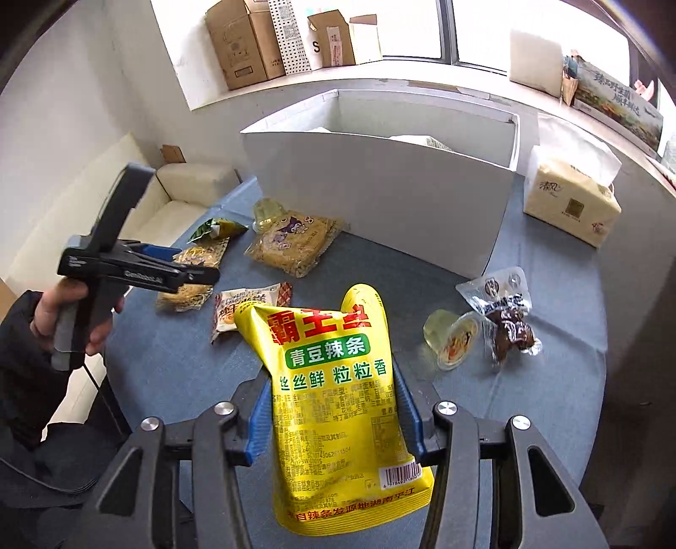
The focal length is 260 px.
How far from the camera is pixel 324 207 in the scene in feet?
0.898

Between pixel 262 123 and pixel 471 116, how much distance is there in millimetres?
275

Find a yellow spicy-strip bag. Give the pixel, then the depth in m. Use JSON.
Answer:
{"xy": [338, 405], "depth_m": 0.096}

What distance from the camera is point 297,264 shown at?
0.249m

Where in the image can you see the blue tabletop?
(549, 401)

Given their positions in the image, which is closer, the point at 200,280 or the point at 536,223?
the point at 200,280

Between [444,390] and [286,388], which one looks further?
[444,390]

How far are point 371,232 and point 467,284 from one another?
0.363ft

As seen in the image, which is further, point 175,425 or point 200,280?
point 200,280

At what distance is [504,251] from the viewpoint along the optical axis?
235 mm

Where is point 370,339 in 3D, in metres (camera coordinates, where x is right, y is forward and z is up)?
(0.015, 0.104, -0.019)

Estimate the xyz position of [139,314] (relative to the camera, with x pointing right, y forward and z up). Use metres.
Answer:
(-0.256, 0.274, -0.029)

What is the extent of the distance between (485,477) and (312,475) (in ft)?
0.452

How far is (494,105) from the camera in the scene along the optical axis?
266 mm

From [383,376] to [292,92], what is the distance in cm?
60.3

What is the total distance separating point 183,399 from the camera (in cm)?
20.0

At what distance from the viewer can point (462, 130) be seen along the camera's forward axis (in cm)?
27.4

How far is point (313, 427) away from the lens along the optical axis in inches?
3.63

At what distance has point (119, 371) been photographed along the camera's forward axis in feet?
0.742
